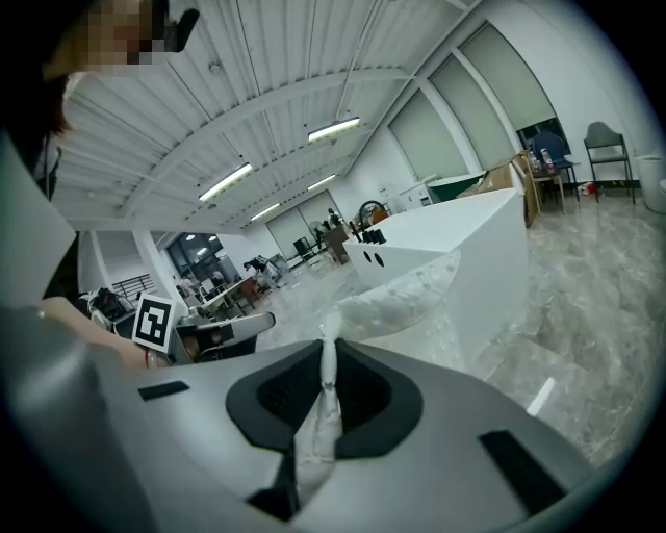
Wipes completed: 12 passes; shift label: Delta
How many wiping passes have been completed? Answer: 12 passes
Depth check: which is nearer the camera, the spot at pixel (379, 213) or the spot at pixel (216, 157)? Answer in JSON. Answer: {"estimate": "spot at pixel (216, 157)"}
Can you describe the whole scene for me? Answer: A gripper with dark fingers is in the foreground, next to a smooth white tub-like fixture in a large room with a glossy, marble-patterned floor. The white ceiling is ribbed and has long lights, and there are covered windows along the wall. Chairs, tables and assorted items stand further back, and part of a person with a blurred face is at the left.
What's the difference between how far the spot at pixel (438, 194) is and how far the spot at pixel (277, 125) is from the camera (metres)? Round it. Answer in JSON. Answer: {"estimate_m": 0.3}
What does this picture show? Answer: It shows a gripper's view of a white tub-like fixture in a bright, open room with chairs and tables in the background.
Compute the depth of the bathtub @ (458, 246) in camera coordinates. I need it in metres. Round it. Answer in JSON. Answer: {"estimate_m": 0.4}
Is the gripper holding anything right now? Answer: Yes, it is pinching some crinkled, whitish plastic-like material.
